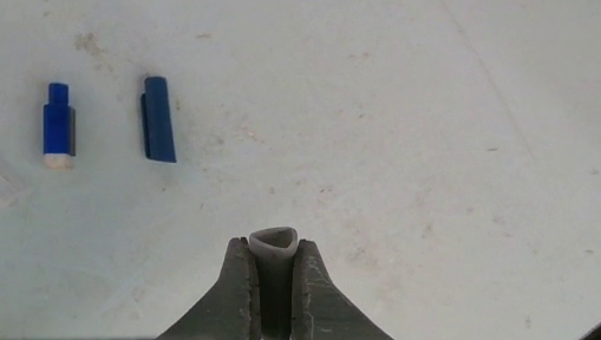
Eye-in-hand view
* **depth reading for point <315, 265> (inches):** 4.8
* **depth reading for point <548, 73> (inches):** 11.4
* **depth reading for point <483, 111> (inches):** 11.0
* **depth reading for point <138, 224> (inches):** 9.5
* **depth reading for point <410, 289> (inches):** 10.3
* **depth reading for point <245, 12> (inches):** 10.3
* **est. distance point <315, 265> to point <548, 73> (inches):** 9.0
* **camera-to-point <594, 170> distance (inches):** 11.4
